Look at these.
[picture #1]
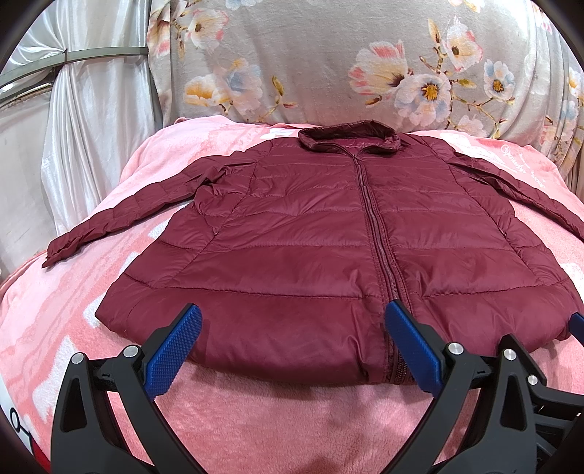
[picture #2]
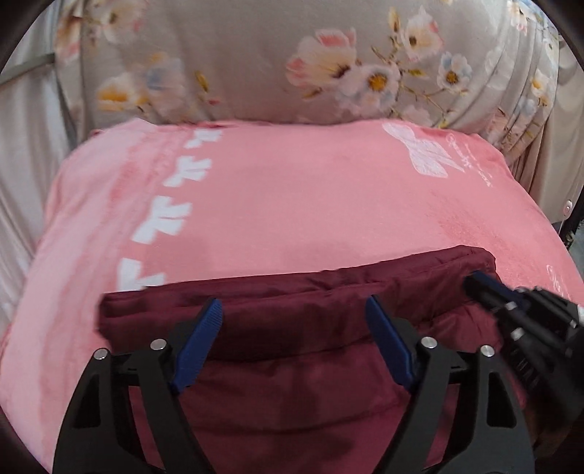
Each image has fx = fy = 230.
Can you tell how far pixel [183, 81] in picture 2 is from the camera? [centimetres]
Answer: 43.6
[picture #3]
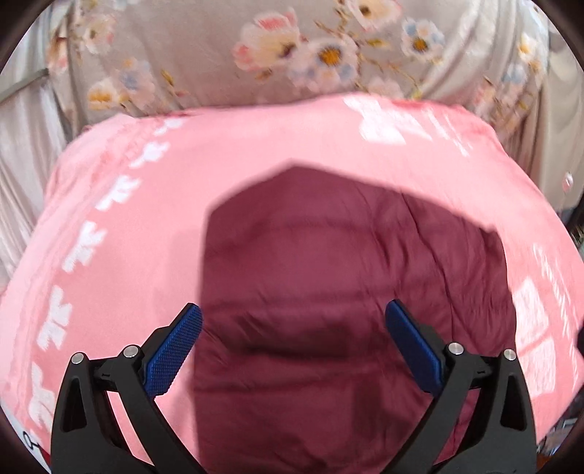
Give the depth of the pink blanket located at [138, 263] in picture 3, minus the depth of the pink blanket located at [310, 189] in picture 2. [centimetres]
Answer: -14.3
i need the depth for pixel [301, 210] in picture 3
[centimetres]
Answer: 16.7
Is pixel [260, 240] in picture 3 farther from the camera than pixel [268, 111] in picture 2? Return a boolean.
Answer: false
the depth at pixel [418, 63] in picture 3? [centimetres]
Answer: 46.3
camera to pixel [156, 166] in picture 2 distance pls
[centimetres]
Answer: 43.3
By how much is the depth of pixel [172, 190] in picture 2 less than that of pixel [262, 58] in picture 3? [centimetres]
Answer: 6.6
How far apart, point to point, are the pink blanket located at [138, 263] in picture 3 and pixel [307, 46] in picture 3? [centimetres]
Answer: 62.7
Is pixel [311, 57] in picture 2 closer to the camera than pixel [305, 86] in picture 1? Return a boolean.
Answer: true
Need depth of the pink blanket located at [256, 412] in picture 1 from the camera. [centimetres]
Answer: 10.7
